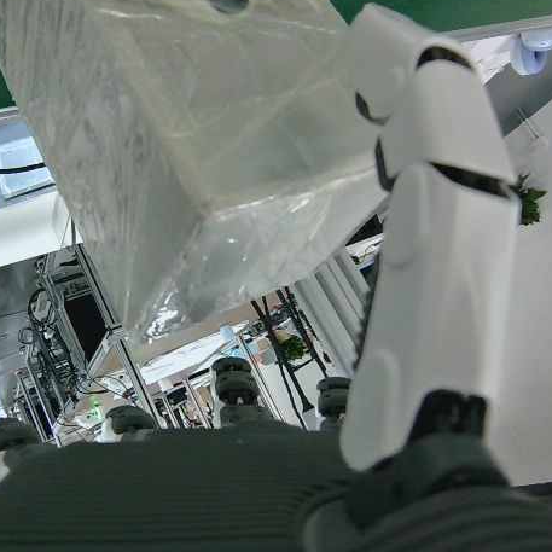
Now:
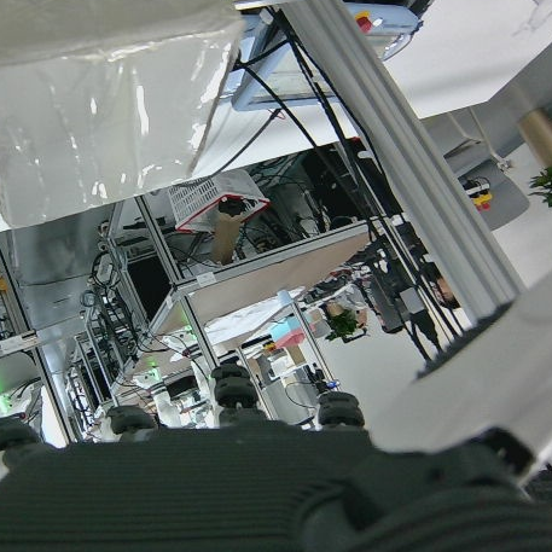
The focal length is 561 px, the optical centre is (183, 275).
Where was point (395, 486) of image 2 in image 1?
on the gripper
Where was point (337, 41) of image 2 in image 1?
hidden
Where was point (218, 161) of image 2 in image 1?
hidden
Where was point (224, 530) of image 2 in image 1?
on the gripper
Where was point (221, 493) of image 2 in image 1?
on the gripper
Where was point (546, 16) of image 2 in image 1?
hidden
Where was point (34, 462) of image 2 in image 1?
on the gripper
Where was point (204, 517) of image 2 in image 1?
on the gripper
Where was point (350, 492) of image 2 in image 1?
on the gripper
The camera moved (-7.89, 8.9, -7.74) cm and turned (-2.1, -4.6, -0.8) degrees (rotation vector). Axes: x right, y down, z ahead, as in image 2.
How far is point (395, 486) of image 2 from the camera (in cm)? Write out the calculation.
Match in image 1: it moves with the camera, so can't triangulate
Depth: about 10.7 cm
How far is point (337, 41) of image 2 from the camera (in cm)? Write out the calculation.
Match in image 1: hidden, so can't triangulate
Depth: about 62.7 cm
